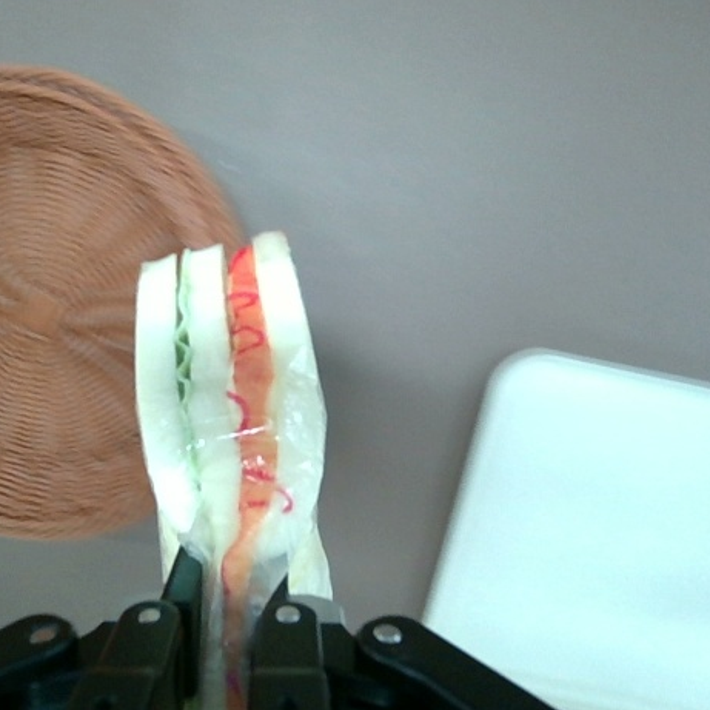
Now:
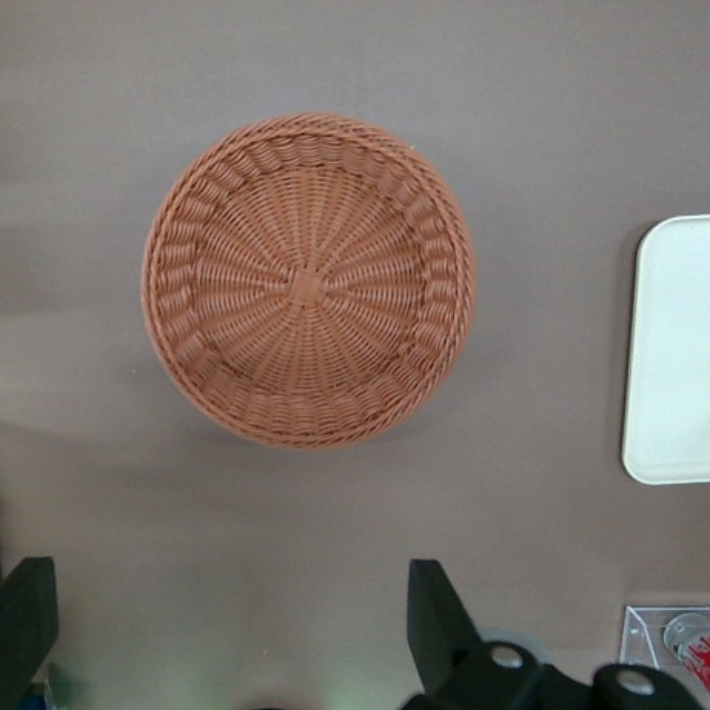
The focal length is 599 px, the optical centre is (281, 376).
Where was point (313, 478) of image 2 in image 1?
[18, 564]
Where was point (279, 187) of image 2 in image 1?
[38, 169]
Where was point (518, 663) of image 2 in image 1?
on the gripper
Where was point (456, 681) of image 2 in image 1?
on the gripper
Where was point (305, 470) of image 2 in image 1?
[10, 552]
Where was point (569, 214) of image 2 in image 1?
[414, 310]
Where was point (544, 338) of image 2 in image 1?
[352, 461]
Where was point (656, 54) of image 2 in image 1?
[564, 135]
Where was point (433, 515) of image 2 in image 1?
hidden
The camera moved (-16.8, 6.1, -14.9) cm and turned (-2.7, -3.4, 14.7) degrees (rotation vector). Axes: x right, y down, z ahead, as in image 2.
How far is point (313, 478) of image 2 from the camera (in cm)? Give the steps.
In image 1: (18, 564)
Lens distortion: small
With the camera's turn undone = (18, 564) rotated by (2.7, 3.4, -14.7) degrees = (113, 584)
Parallax in x = 113 - 313 = -200 px
Pixels from centre = 113 - 281 = -168 px
Depth = (focal length × move right - pixels from centre × move ahead) / parallax = (599 × (-16.8) - (-168) × (-14.9)) / (-200) = (-10063.2 - 2503.2) / (-200) = -12566.4 / (-200) = 62.8 cm
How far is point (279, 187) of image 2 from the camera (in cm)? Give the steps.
In image 1: (38, 169)
Lens distortion: small
With the camera's turn undone = (38, 169) rotated by (2.7, 3.4, -14.7) degrees = (28, 207)
Parallax in x = 28 - 279 = -251 px
Pixels from centre = 28 - 281 = -253 px
Depth = (focal length × move right - pixels from centre × move ahead) / parallax = (599 × (-16.8) - (-253) × (-14.9)) / (-251) = (-10063.2 - 3769.7) / (-251) = -13832.9 / (-251) = 55.1 cm
